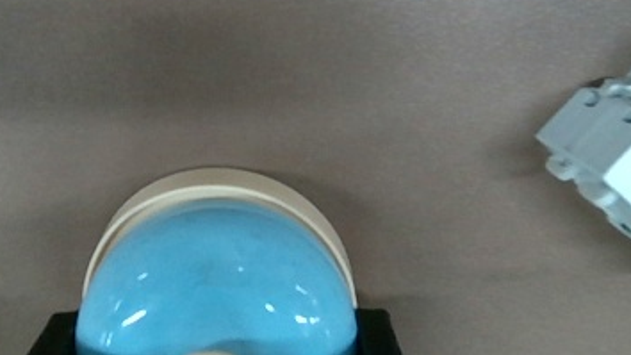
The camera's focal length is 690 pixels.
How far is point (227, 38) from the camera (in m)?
0.153
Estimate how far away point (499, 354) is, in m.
0.162
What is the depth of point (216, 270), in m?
0.128
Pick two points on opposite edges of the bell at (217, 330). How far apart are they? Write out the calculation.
True size ≈ 5.4 cm
Edges: (77, 330), (355, 330)
Apparent size = 355 - 77 = 278 px
